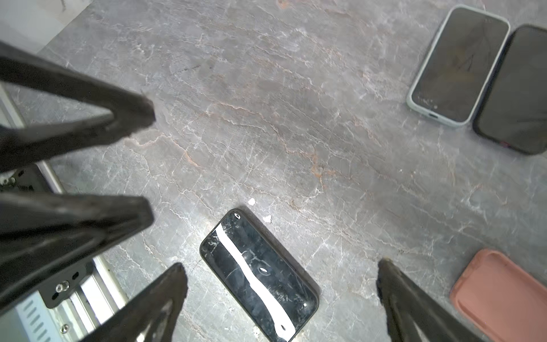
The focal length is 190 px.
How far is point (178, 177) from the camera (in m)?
0.280
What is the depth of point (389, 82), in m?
0.265
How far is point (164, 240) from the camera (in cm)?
26.7
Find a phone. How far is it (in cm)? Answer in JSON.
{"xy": [276, 297], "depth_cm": 23.2}
